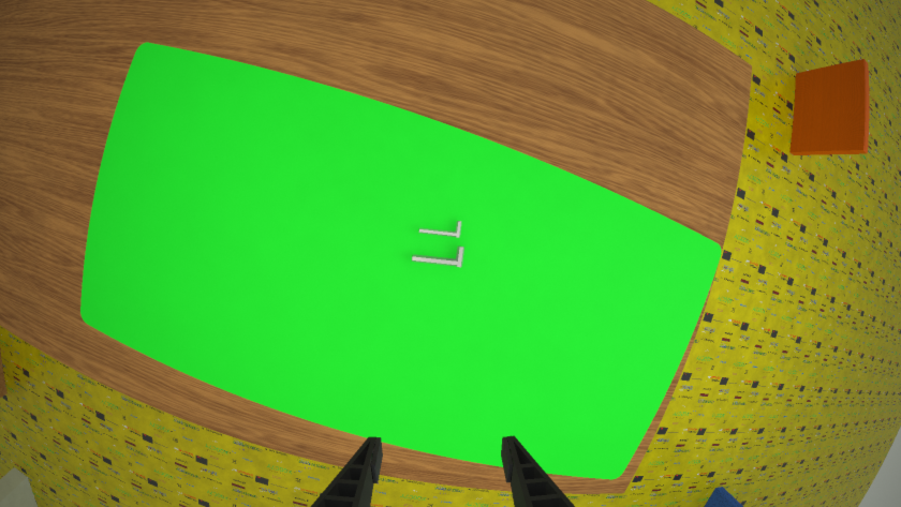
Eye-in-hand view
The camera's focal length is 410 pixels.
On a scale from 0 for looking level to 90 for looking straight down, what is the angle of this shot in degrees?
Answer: 79
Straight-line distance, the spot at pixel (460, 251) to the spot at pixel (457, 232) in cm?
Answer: 1.7
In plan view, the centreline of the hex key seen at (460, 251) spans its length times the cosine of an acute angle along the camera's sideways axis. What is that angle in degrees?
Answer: 7
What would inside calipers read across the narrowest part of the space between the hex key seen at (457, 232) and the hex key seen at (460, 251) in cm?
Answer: 0.8
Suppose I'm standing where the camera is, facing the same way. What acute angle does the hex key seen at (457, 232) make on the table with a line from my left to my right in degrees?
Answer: 7
